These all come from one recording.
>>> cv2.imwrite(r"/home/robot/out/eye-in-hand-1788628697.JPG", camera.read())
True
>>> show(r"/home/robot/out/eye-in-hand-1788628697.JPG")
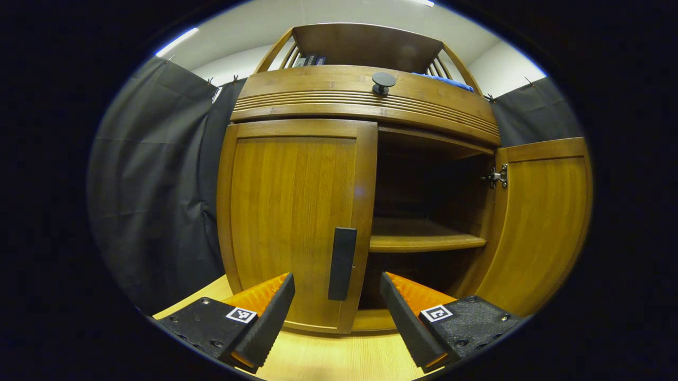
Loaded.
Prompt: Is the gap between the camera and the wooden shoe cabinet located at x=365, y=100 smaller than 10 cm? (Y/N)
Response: N

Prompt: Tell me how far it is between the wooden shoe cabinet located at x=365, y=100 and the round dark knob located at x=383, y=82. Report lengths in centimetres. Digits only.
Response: 4.8

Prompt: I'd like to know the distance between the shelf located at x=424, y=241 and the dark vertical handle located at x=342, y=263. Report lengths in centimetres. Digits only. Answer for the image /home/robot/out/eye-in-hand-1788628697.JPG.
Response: 16.2

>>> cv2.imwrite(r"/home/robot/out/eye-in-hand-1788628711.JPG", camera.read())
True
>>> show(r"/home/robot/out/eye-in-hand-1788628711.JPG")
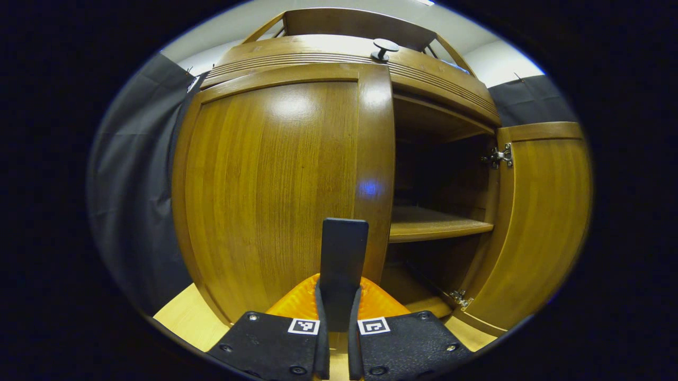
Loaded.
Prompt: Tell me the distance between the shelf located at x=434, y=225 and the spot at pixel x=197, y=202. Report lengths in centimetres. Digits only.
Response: 35.0

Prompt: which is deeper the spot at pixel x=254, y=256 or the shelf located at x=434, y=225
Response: shelf located at x=434, y=225

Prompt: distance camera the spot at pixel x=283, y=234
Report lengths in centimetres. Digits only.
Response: 15.9

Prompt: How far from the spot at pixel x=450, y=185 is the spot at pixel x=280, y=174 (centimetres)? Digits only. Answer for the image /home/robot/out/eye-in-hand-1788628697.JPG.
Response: 45.2

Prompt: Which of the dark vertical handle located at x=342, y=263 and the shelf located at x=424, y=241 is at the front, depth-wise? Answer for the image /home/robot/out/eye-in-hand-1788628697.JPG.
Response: dark vertical handle

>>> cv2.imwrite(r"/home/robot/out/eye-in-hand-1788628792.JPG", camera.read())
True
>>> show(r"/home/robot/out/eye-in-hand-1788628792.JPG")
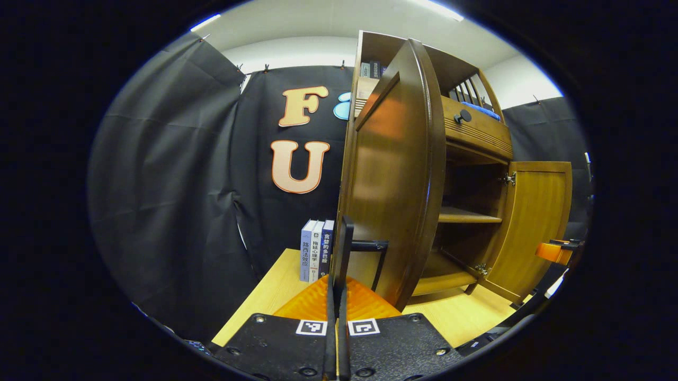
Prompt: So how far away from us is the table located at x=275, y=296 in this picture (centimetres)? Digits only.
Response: 43.2

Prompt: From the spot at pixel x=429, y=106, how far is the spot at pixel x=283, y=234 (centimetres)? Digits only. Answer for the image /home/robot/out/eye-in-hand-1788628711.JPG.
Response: 27.0

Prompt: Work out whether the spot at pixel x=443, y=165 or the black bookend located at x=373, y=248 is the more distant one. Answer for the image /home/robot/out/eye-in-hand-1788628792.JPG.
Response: black bookend located at x=373, y=248

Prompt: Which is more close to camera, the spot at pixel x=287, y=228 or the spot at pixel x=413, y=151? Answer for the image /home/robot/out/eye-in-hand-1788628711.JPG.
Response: spot at pixel x=287, y=228

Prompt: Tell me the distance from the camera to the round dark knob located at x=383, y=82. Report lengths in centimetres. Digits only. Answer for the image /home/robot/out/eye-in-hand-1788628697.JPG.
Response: 19.4

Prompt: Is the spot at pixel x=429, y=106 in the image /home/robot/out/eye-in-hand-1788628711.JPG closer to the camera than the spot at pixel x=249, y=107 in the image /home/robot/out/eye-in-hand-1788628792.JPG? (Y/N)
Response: Y

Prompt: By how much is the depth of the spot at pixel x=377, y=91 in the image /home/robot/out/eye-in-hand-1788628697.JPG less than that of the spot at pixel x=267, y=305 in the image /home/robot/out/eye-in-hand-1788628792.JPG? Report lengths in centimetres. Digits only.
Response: 14.9

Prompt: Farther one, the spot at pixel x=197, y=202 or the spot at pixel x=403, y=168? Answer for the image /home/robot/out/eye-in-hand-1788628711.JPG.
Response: spot at pixel x=403, y=168

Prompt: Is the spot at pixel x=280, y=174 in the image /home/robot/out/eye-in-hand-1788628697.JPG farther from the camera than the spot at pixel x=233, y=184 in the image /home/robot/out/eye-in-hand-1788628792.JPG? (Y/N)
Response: N

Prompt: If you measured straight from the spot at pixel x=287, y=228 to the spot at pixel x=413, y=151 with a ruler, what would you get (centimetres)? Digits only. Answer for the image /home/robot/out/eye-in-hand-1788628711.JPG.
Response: 49.6

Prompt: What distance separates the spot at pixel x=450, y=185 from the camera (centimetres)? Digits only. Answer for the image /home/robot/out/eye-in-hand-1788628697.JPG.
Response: 42.1

